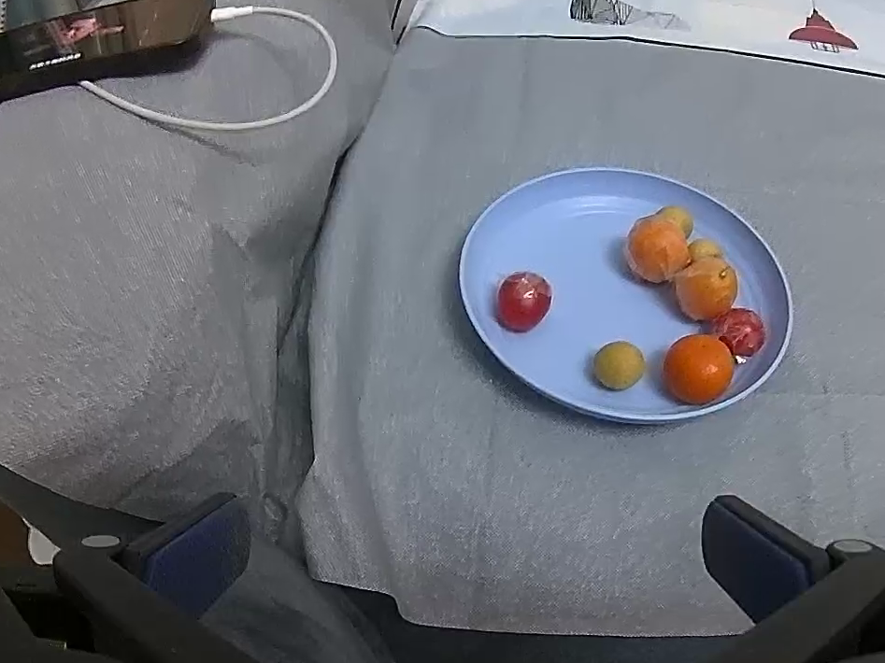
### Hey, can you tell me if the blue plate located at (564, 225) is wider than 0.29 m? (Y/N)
N

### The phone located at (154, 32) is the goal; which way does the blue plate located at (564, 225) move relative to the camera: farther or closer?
Closer

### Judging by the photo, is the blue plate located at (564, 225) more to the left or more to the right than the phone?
Right

